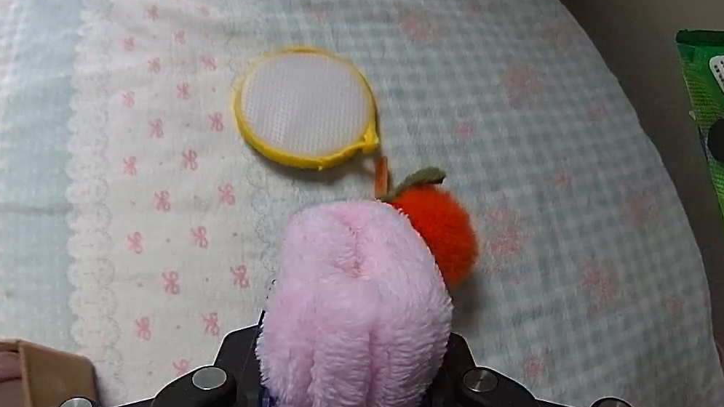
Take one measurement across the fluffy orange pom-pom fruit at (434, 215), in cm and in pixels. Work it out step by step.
True span ≈ 6.3 cm
Endpoints: (414, 186), (471, 270)
Span in the image = √((471 - 414)² + (270 - 186)²) = 102 px
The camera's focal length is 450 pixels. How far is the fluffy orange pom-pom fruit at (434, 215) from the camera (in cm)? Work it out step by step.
Distance from the camera = focal length × true span / span in the image = 450 × 6.3 / 102 = 27.8 cm
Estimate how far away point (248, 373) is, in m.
0.08
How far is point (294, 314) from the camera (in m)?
0.08
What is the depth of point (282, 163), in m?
0.32
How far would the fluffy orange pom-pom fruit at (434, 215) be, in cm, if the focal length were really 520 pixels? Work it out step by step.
Distance from the camera = focal length × true span / span in the image = 520 × 6.3 / 102 = 32.1 cm
